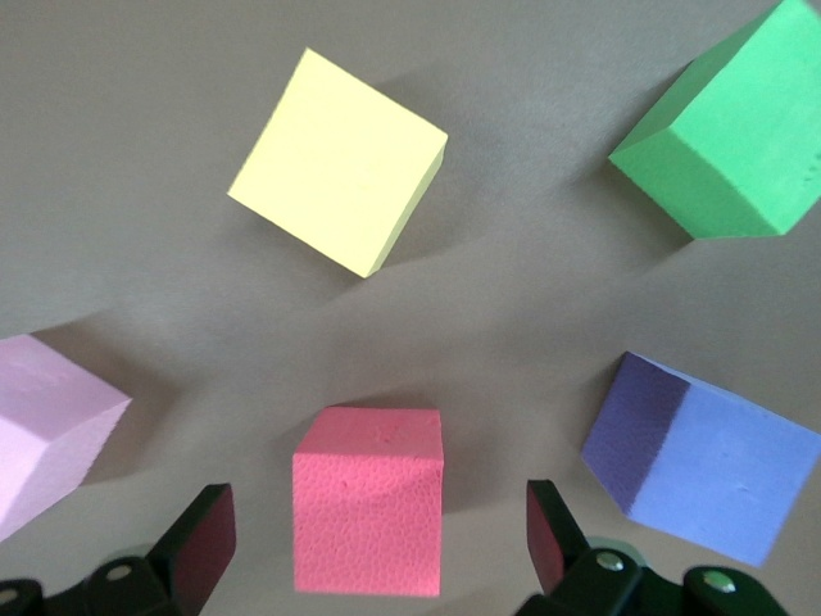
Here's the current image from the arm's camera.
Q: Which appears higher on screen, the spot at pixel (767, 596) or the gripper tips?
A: the gripper tips
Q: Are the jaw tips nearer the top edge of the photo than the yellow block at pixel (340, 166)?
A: no
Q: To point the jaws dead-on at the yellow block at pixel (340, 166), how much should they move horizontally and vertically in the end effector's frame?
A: left 15 mm and up 109 mm
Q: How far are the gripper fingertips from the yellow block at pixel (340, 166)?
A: 114 mm
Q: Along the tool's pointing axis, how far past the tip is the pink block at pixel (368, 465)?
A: 31 mm
